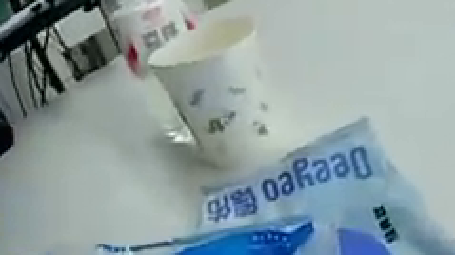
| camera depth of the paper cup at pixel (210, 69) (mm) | 208 |
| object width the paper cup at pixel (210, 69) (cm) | 5.5 |
